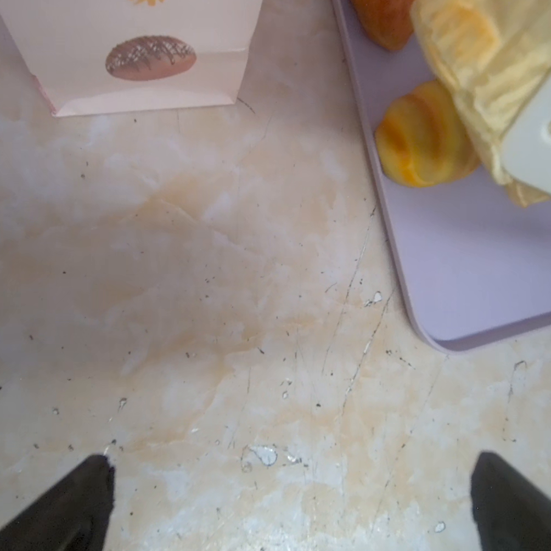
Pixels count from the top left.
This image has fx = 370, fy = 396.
In the pointing direction, the distance still to close between the jaws and the paper bag at x=128, y=25 is 12.4 centimeters.
Compared with the fingertips, the paper bag at x=128, y=25 sits off to the side by 6.8 centimeters to the left.
From the hand's current position, the lilac tray at x=499, y=271 is to the right.
Seen from the hand camera, aiming at the paper bag at x=128, y=25 calls for a shift up.
The approach-axis offset between the TCP and the lilac tray at x=499, y=271 is 19.3 centimeters.
